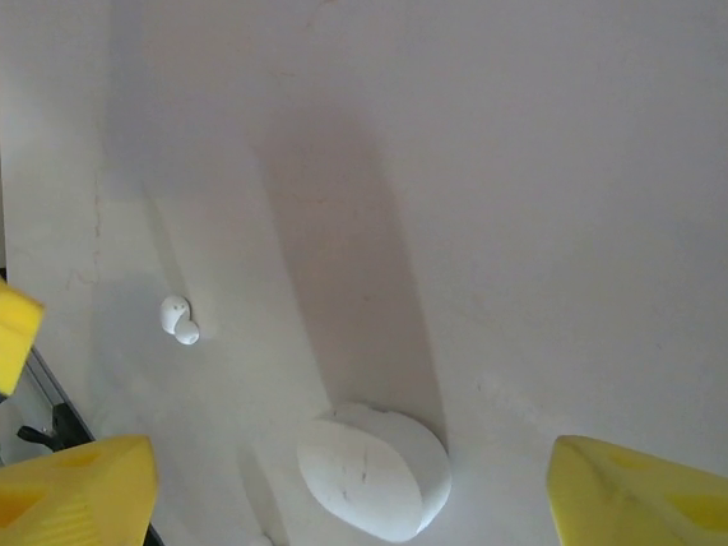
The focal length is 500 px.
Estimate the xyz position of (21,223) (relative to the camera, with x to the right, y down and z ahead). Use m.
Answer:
(-0.315, -0.045, 0.445)

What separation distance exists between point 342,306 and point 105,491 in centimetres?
13.1

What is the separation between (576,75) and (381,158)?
6.7cm

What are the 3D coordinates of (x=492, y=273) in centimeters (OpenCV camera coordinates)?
(4.0, 0.0, 15.7)

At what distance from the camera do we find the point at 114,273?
334mm

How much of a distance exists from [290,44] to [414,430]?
0.502ft

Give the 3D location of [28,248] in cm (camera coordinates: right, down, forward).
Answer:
(-30.7, -2.3, 44.4)

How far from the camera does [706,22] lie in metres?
0.114

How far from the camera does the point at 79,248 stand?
364 mm

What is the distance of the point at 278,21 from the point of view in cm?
19.6

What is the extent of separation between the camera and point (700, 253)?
12.2 centimetres

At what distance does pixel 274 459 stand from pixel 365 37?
19.7 cm

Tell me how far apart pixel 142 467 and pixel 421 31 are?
143mm

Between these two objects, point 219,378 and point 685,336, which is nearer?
point 685,336

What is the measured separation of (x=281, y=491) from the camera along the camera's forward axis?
25.1 centimetres

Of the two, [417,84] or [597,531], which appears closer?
[597,531]

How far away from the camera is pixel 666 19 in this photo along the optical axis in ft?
0.388

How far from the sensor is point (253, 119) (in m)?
0.215

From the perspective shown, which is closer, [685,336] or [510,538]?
[685,336]

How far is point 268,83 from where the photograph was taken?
0.675ft

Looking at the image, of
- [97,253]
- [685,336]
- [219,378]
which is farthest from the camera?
[97,253]

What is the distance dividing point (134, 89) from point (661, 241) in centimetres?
26.8

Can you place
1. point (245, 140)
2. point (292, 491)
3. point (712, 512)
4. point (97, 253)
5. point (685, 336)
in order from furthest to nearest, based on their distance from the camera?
point (97, 253) > point (292, 491) > point (245, 140) > point (685, 336) > point (712, 512)
